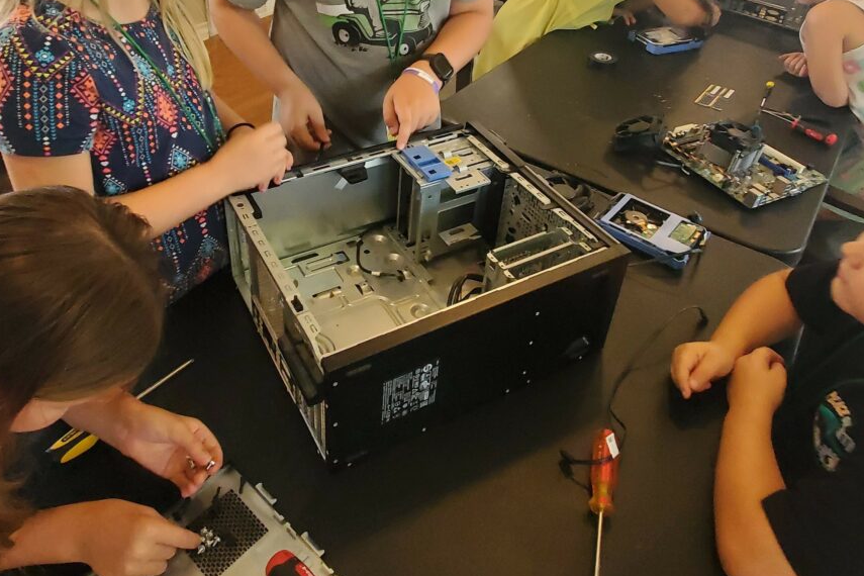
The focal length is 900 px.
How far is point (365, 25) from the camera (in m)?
1.411
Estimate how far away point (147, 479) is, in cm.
91.1
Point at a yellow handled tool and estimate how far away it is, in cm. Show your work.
Pixel: (87, 439)
Edge pixels: (57, 455), (192, 360)
Size in pixels = √((192 - 57)² + (455 - 360)²) = 165 px
True size ≈ 17.2 cm
Depth = focal length × true size / size in pixels = 900 × 17.2 / 165 = 93.8 cm
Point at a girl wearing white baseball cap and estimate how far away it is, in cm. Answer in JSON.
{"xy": [115, 11], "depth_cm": 101.9}
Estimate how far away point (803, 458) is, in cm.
97.3
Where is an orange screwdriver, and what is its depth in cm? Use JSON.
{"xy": [602, 493], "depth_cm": 90.0}
